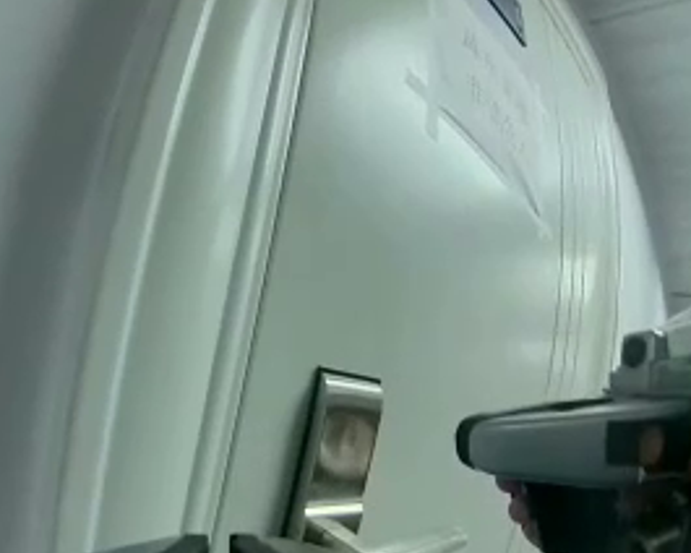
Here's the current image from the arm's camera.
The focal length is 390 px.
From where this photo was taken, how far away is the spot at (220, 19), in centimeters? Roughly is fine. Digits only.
22
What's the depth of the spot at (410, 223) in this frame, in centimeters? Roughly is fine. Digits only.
37
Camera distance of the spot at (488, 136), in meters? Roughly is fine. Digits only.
0.51
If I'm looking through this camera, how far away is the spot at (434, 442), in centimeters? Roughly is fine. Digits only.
39
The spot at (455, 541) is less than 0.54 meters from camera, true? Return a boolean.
True
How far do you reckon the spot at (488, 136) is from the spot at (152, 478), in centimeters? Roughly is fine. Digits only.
53
